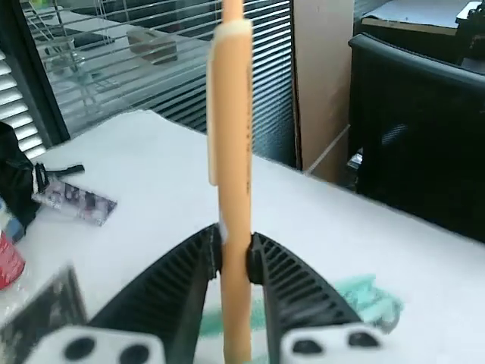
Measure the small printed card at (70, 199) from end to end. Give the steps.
True size ≈ 9.8 cm
Edge pixels: (44, 189), (109, 214)
Size in the image = √((109 − 44)² + (214 − 189)²) = 70 px
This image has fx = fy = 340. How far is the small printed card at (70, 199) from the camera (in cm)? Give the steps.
Depth = focal length × true size ÷ size in the image = 340 × 9.8 ÷ 70 = 47.6 cm
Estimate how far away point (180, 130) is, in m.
0.67
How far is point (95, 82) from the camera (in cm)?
68.5
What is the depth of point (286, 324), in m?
0.09
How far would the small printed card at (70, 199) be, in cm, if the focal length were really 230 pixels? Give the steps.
Depth = focal length × true size ÷ size in the image = 230 × 9.8 ÷ 70 = 32.2 cm
